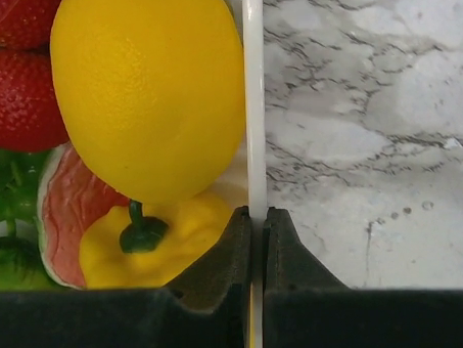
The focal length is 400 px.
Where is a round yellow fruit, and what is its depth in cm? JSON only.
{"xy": [147, 52], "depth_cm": 11.0}
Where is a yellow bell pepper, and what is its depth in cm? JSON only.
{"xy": [112, 264], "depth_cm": 16.0}
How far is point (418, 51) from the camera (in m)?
0.204
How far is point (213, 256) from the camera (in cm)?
9.6
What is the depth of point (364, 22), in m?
0.199
